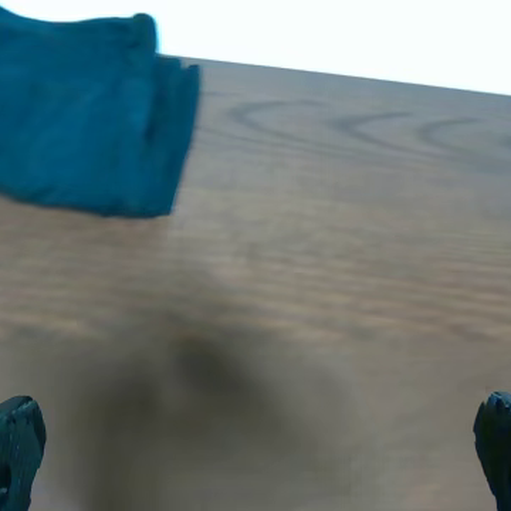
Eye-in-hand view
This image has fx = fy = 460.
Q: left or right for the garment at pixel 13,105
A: left
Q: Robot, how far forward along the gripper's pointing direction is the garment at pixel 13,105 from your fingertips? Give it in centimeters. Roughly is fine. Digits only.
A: 32
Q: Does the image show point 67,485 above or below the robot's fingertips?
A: below
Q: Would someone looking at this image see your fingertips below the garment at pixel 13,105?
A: yes
